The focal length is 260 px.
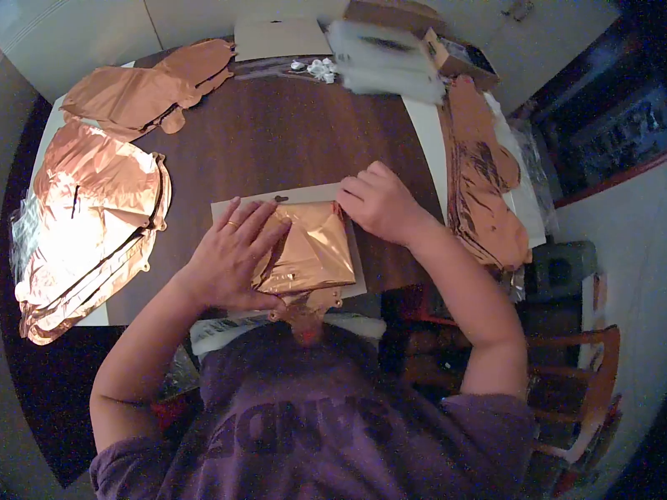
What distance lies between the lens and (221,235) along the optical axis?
0.962 feet

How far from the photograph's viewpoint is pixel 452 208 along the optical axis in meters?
0.412

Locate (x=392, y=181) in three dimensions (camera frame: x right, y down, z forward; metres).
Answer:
(0.076, -0.086, 0.309)

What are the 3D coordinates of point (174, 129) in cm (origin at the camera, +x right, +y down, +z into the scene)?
(-26.0, -20.3, 33.2)

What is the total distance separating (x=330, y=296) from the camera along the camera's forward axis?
1.126ft

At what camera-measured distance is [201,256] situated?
275 millimetres

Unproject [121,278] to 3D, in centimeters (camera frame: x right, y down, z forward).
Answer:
(-31.0, 4.6, 28.0)

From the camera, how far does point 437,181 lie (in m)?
0.412

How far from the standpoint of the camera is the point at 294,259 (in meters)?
0.331

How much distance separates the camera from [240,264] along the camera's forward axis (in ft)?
0.940

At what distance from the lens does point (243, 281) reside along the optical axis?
0.951 feet

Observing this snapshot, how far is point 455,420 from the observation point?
23.4cm
